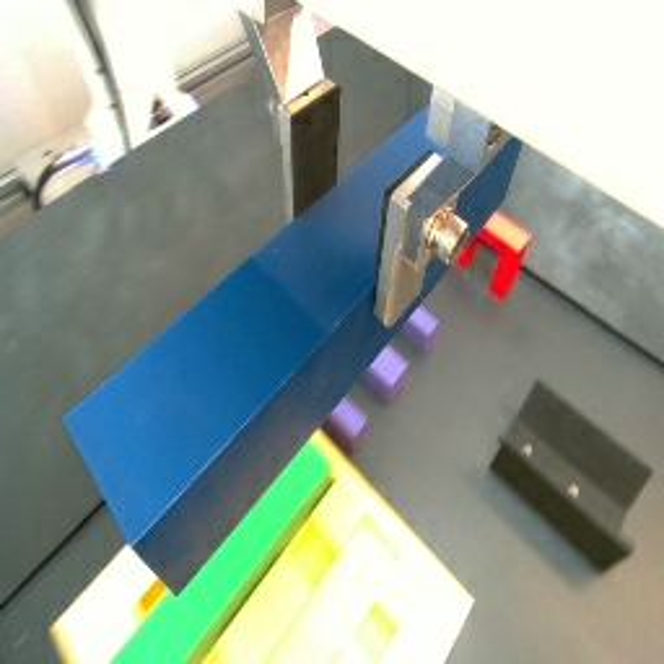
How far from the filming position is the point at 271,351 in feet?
0.420

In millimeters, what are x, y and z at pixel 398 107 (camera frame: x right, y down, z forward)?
(115, -265, 628)

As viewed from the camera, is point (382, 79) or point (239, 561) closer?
point (239, 561)

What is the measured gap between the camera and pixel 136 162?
420 millimetres

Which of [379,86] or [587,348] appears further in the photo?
[379,86]

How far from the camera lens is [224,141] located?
0.472 meters

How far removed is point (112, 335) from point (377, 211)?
340 millimetres

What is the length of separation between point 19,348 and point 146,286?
0.118 metres

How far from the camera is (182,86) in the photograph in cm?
85.5

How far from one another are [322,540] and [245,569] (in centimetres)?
7.0

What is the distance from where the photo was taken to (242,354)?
128 millimetres

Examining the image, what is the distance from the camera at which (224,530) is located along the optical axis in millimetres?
135

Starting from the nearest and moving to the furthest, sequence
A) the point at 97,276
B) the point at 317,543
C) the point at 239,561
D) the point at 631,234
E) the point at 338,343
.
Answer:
the point at 338,343, the point at 239,561, the point at 317,543, the point at 97,276, the point at 631,234

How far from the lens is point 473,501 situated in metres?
0.411

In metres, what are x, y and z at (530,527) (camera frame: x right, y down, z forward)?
(0.204, 0.143, 0.399)

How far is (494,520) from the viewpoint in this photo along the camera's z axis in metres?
0.402

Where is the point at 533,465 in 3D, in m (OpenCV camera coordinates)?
(0.196, 0.092, 0.379)

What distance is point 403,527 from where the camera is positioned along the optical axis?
34.5 centimetres

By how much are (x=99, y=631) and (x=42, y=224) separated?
0.273 metres

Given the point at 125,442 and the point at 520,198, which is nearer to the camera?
the point at 125,442

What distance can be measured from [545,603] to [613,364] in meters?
0.251

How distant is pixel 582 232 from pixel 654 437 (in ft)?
0.673

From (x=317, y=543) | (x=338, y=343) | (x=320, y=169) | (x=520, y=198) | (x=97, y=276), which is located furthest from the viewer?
(x=520, y=198)
